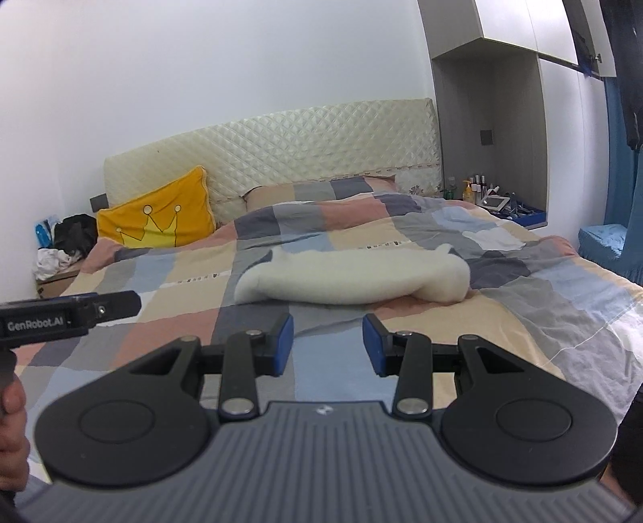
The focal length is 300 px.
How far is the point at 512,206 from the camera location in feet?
4.12

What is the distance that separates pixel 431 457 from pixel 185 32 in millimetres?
1924

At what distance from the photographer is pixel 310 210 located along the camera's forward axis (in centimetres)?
103.6

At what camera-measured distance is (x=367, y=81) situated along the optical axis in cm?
151.7

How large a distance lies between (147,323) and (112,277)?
452 mm

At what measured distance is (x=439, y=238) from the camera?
834mm

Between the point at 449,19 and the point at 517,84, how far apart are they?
0.54m

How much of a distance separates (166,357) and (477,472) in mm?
86

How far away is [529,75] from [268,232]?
1619mm

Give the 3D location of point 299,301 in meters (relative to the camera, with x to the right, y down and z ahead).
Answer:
(-0.061, 0.102, 0.623)

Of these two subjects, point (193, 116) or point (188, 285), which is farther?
point (193, 116)

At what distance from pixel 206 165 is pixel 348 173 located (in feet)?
2.09

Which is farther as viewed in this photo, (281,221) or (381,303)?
(281,221)

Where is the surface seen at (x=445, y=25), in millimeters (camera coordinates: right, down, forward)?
(662, -1288, 1238)

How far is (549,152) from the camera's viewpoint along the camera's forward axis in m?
1.21

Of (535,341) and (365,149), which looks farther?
(365,149)

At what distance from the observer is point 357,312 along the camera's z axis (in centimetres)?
56.5

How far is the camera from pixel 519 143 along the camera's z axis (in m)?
1.44

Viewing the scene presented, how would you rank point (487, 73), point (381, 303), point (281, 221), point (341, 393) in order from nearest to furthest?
point (341, 393), point (381, 303), point (281, 221), point (487, 73)

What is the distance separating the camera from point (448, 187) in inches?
55.45

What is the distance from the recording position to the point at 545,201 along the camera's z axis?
1312 millimetres

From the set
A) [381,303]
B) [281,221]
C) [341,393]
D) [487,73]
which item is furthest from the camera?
[487,73]

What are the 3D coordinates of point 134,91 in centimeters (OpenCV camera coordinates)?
(-108.2, -89.5, 121.9)
